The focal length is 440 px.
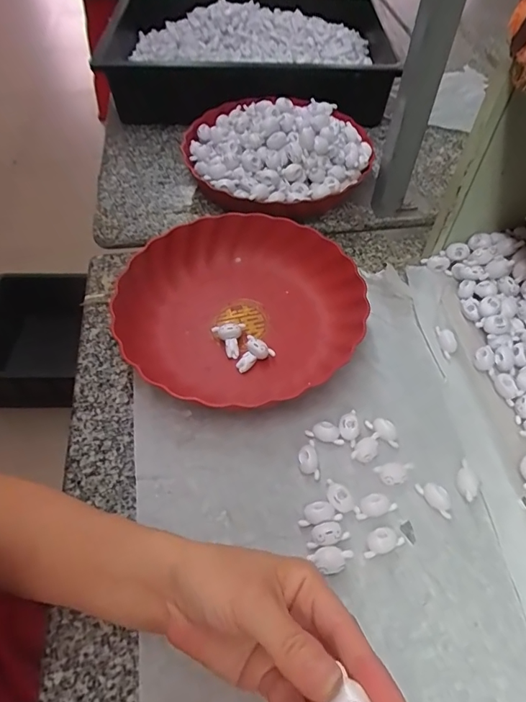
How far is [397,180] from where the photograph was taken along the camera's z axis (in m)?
0.529

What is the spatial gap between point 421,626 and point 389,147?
47.9 centimetres

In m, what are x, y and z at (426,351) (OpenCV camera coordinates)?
(0.170, 0.000, 0.454)

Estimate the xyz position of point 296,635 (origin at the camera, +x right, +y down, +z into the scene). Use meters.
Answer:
(0.015, 0.133, 0.204)

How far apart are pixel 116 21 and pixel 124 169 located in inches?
15.33

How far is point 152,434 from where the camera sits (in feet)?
1.298

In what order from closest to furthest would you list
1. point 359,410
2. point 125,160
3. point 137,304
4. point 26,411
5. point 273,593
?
1. point 273,593
2. point 359,410
3. point 137,304
4. point 125,160
5. point 26,411

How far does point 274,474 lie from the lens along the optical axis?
14.69 inches

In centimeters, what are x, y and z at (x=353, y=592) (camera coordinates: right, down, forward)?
(6.7, 17.8, 32.3)

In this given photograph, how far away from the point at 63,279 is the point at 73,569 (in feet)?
3.824

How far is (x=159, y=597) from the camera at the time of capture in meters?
0.245

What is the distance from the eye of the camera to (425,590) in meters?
0.325

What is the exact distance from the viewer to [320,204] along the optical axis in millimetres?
529

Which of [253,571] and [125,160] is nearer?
[253,571]

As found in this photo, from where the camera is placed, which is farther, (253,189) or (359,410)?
(253,189)

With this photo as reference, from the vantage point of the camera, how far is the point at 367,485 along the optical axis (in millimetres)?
376

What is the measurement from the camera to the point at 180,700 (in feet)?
0.938

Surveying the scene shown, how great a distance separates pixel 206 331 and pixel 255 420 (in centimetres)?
11.7

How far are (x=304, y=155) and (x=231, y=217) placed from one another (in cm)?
11.5

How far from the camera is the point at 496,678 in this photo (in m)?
0.296

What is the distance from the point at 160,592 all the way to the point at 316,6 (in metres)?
0.965

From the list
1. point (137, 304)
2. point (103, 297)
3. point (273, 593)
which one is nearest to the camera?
point (273, 593)

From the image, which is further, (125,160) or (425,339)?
(125,160)
